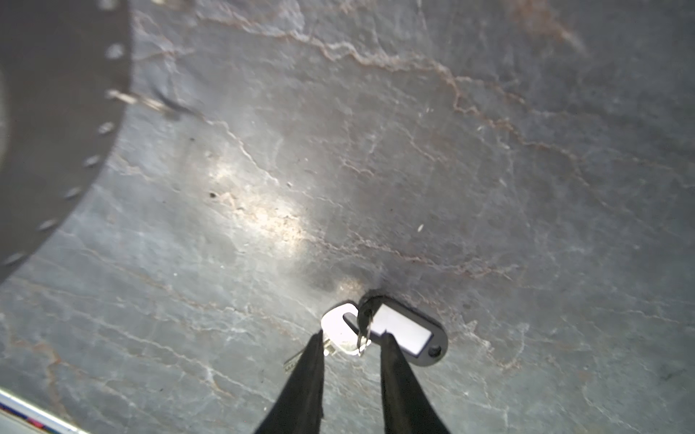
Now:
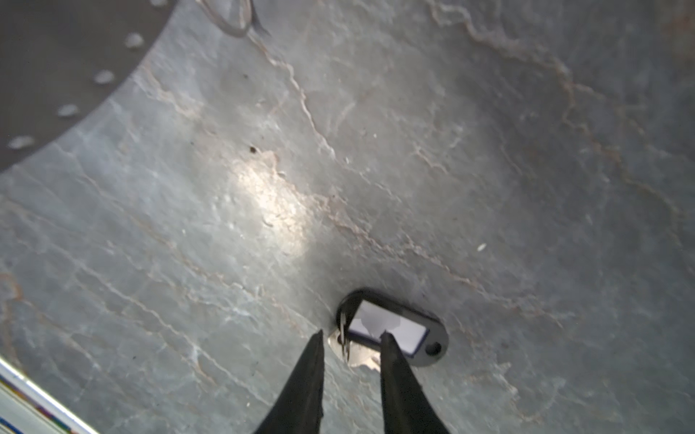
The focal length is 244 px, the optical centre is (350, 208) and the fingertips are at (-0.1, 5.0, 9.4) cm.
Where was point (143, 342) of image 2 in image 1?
[165, 375]
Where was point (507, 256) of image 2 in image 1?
[444, 230]
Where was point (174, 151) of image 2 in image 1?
[151, 212]
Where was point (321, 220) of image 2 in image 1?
[282, 238]
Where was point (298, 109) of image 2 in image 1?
[239, 154]
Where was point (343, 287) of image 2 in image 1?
[316, 289]
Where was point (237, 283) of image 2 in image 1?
[229, 306]
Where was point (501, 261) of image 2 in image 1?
[440, 235]
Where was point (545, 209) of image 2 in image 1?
[463, 184]
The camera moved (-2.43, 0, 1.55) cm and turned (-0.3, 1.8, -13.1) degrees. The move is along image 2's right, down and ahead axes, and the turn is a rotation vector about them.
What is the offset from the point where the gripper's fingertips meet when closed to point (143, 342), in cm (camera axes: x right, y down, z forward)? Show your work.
Same point in image 1: (165, 375)
Lens distortion: small, but non-square pixels can throw off triangulation
Depth ~ 11.4 cm
Right of the camera ~ -9.7 cm
Down from the camera ~ 5.9 cm
Offset = (right, down, depth) - fingertips = (-9.7, 5.9, 11.4) - (-0.1, 5.0, 9.4) = (-9.6, 0.9, 2.0) cm
Is that point where the fingertips would close? no
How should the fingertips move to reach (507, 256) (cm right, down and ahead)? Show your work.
Same point in image 1: (444, 230)
Lens distortion: small
Without the rotation = (444, 230) rotated by (0.3, -1.8, 13.1) degrees = (428, 248)
Disparity in x = 428 - 507 = -79 px
Pixels from centre = 428 - 350 = 78 px
Depth = (focal length * move right - pixels from centre * move ahead) / disparity = (244 * (-2.43) - 78 * 1.55) / (-79) = (-592.92 - 120.9) / (-79) = -713.82 / (-79) = 9.0 cm
Right of the camera = (x - centre x) * depth / focal length = (507 - 350) * 9.0 / 244 = 5.8 cm
Down from the camera = (y - centre y) * depth / focal length = (256 - 208) * 9.0 / 244 = 1.8 cm
Offset = (right, down, depth) - fingertips = (5.8, 1.8, 9.0) - (-0.1, 5.0, 9.4) = (5.9, -3.2, -0.4) cm
Is that point where the fingertips would close? no
